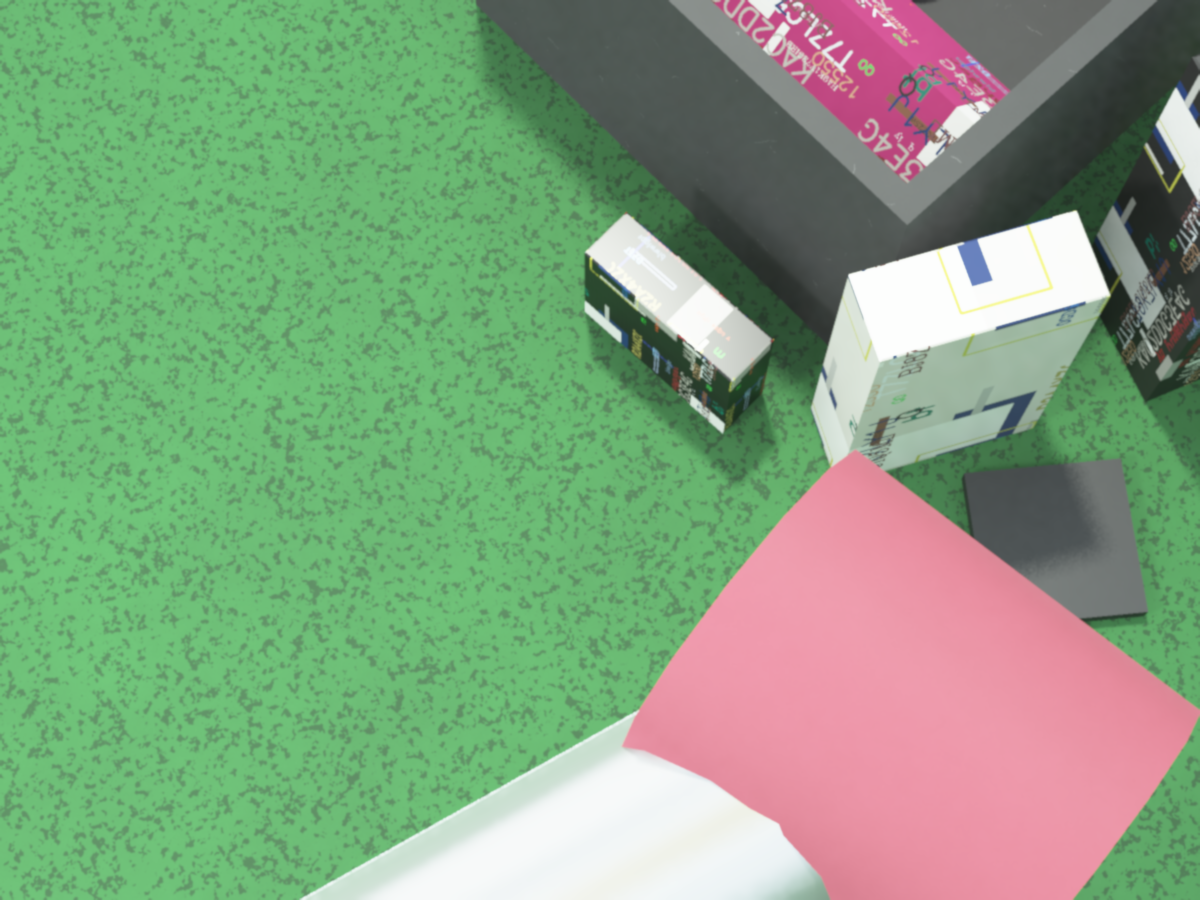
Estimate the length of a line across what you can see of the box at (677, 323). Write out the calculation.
Physical size ≈ 10.3 cm
Opposite edges: (591, 247), (758, 395)
Size in pixels = √((758 − 591)² + (395 − 247)²) = 223 px
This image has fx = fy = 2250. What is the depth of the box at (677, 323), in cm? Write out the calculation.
Distance = focal length × physical size ÷ size in pixels = 2250 × 10.3 ÷ 223 = 103.9 cm
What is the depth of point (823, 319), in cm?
101.3
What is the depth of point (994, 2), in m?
1.084
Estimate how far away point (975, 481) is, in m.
1.004
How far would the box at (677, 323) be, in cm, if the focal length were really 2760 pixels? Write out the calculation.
Distance = focal length × physical size ÷ size in pixels = 2760 × 10.3 ÷ 223 = 127.5 cm
